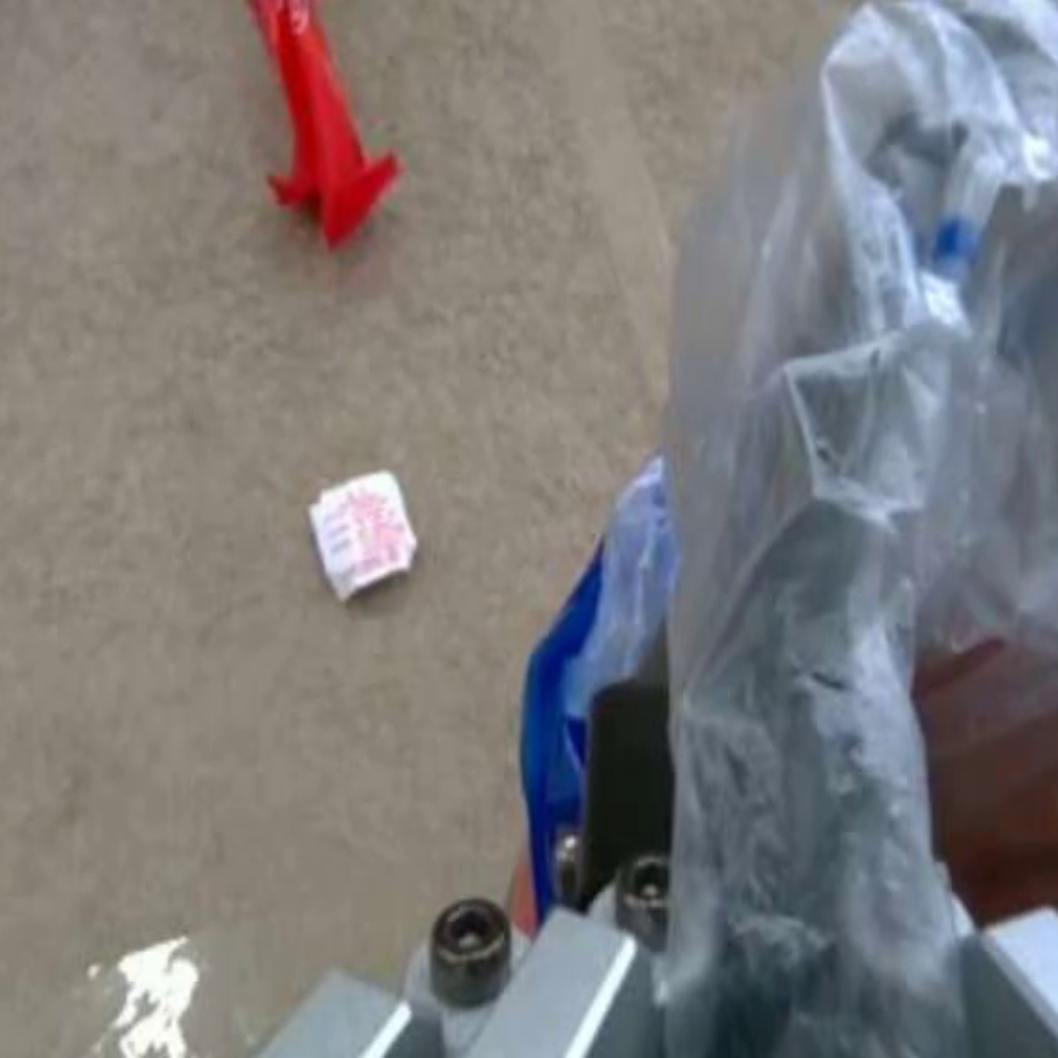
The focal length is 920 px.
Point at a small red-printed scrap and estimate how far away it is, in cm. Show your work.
Location: (361, 532)
Endpoints: (316, 550), (410, 519)
Apparent span = √((410 − 316)² + (550 − 519)²) = 99 px
Physical span ≈ 4.8 cm
Distance = focal length × physical span ÷ apparent span = 920 × 4.8 ÷ 99 = 44.6 cm
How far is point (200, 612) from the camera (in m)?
0.438
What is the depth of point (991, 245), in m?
0.115
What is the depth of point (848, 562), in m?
0.101
